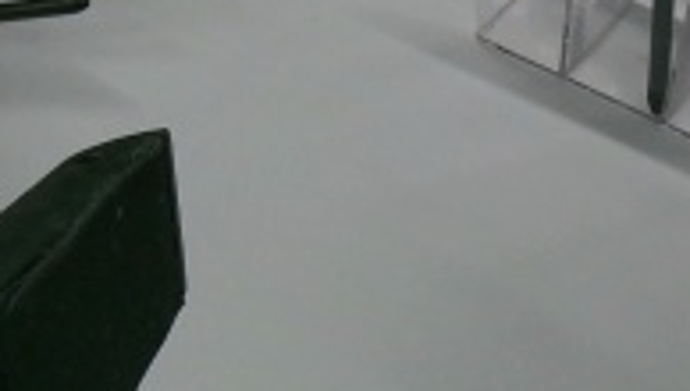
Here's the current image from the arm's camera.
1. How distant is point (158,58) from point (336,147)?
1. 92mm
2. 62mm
1. 92mm
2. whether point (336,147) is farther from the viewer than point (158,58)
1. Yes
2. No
2. No
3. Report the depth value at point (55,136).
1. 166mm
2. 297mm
2. 297mm
